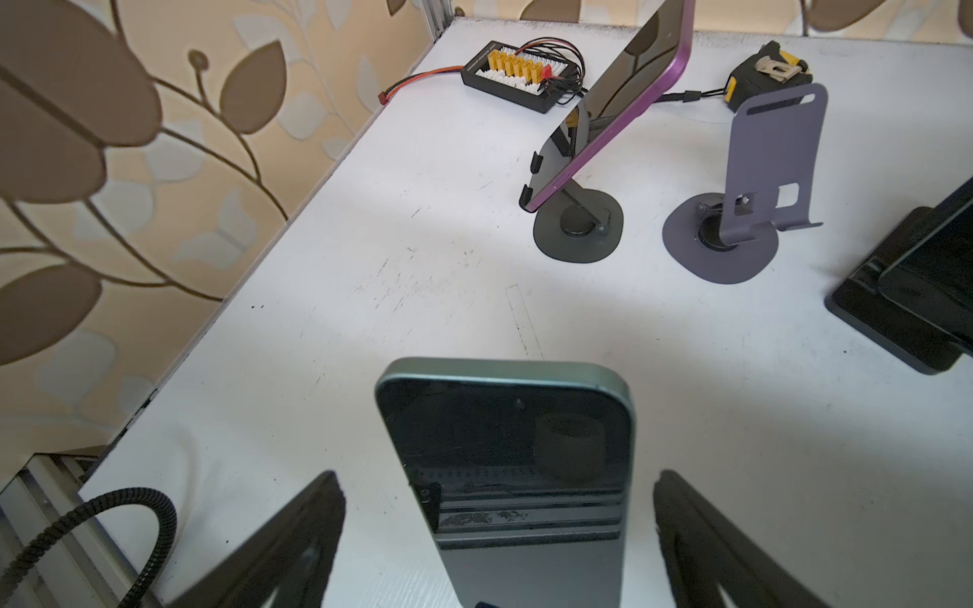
how far left or right do the fingers have to go to be in line with the purple phone
Answer in a sentence. -> Taken left-right from the claw, the purple phone is located 0.082 m to the right.
Relative move from jaws to the black stand at pixel (579, 218)? Answer in a sentence. -> In gripper coordinates, the offset from the fingertips to the black stand at pixel (579, 218) is 0.080 m to the right, 0.003 m up and 0.255 m forward.
how far is the purple phone in front of gripper along the direction its pointing
Answer in a sentence. -> In the gripper's forward direction, the gap from the tips to the purple phone measures 0.154 m.
